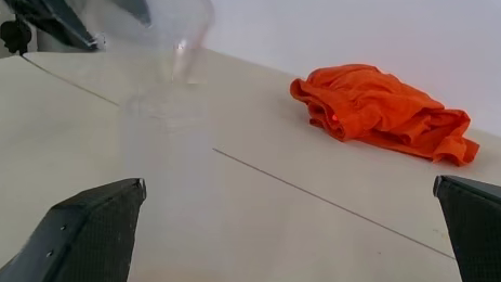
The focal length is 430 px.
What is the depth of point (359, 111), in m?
0.562
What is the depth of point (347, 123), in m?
0.552
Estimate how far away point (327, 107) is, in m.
0.573
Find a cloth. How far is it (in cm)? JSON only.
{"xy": [361, 104], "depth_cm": 56.9}
